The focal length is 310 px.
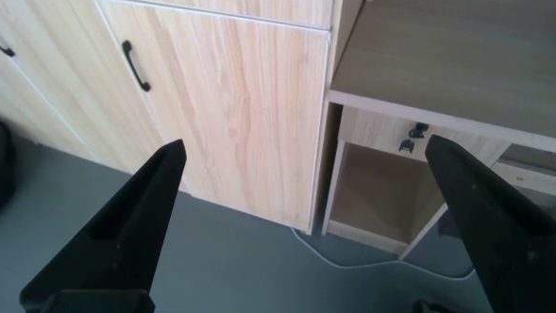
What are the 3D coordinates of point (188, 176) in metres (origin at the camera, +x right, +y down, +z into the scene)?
(-0.292, 0.067, 0.991)

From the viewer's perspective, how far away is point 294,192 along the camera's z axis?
84.1 centimetres

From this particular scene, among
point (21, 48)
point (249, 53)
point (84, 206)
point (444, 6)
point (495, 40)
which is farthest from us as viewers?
point (84, 206)

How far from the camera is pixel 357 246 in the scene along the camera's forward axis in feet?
3.518

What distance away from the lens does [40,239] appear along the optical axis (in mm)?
1123

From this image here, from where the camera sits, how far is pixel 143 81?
0.692m

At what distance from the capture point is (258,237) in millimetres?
1106

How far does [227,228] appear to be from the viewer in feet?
3.706

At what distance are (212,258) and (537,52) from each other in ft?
3.374

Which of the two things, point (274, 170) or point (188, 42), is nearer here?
point (188, 42)

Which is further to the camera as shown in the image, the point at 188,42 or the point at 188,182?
the point at 188,182

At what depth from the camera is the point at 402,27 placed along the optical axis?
64.3 cm

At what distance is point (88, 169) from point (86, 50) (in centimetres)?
81.2

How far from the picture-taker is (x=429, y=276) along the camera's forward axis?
1.002 meters

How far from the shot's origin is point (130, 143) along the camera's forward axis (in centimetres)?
96.6

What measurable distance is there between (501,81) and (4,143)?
1.792 metres

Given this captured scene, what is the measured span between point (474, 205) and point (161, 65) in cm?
64.5

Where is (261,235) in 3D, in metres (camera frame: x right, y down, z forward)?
(-0.059, 0.287, 1.108)

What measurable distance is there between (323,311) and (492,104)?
2.468 ft

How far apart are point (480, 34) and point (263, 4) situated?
18.24 inches

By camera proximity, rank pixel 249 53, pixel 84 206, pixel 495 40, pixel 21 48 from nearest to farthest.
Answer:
1. pixel 249 53
2. pixel 495 40
3. pixel 21 48
4. pixel 84 206

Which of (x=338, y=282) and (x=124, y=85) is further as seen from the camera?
(x=338, y=282)

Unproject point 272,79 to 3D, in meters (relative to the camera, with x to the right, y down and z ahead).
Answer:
(-0.011, -0.140, 0.560)
